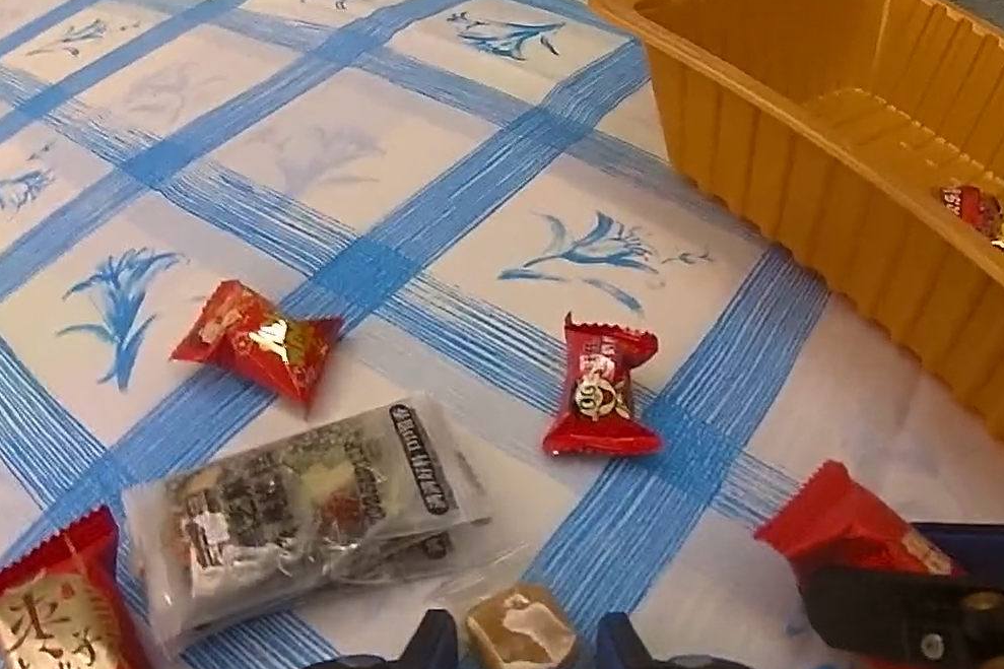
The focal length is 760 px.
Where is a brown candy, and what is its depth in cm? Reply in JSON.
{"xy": [520, 632], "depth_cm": 16.3}
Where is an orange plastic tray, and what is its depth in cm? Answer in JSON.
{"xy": [818, 96], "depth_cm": 32.9}
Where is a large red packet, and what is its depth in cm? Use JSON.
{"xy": [52, 614], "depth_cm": 14.0}
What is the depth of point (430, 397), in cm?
21.6
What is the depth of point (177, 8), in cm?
36.3
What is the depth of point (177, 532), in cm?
16.4
